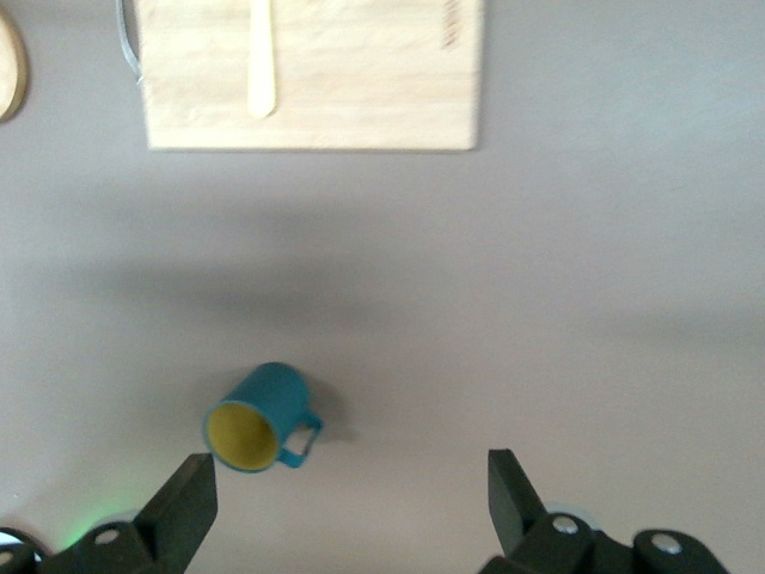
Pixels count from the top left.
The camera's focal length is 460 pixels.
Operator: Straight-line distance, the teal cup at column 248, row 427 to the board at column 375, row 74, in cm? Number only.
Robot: 38.2
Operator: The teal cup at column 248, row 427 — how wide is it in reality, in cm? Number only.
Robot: 11.1
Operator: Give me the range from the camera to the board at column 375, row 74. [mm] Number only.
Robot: 413
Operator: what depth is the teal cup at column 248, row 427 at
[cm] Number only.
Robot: 50.4
